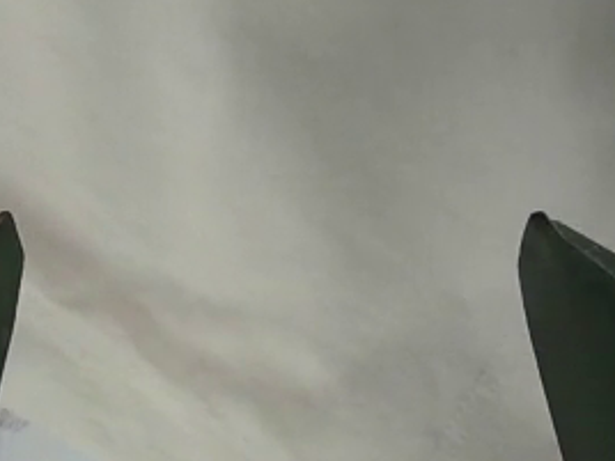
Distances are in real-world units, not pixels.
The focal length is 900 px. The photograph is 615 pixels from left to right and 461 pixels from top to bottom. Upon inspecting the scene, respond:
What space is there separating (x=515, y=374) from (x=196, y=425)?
8.6 centimetres

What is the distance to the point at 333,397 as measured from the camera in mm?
225

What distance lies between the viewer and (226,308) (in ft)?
0.73

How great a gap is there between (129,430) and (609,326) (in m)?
0.17

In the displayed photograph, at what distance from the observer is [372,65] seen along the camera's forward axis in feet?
0.61

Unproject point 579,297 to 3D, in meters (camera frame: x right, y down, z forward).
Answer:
(0.037, 0.009, 0.125)

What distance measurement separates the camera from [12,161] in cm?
22.7

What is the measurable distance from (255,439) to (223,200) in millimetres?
66

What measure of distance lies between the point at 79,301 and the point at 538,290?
0.442 ft

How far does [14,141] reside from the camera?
224mm

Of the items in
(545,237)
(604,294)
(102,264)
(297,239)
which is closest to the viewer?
(604,294)

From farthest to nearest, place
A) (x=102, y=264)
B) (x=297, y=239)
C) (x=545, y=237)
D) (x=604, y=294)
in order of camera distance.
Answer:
(x=102, y=264) > (x=297, y=239) > (x=545, y=237) > (x=604, y=294)

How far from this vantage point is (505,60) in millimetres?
176

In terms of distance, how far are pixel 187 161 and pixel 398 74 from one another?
0.06 m

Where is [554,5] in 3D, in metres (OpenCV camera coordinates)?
(0.047, -0.043, 0.169)

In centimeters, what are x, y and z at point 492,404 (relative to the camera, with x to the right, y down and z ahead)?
(4.2, 3.9, 21.1)

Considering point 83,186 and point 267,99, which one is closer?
point 267,99

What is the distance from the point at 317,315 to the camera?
0.22 metres

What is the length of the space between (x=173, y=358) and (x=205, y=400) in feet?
0.04

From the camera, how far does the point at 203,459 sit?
247 mm

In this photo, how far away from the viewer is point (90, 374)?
0.25 metres

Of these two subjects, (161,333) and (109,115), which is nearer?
(109,115)

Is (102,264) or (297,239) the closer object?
(297,239)
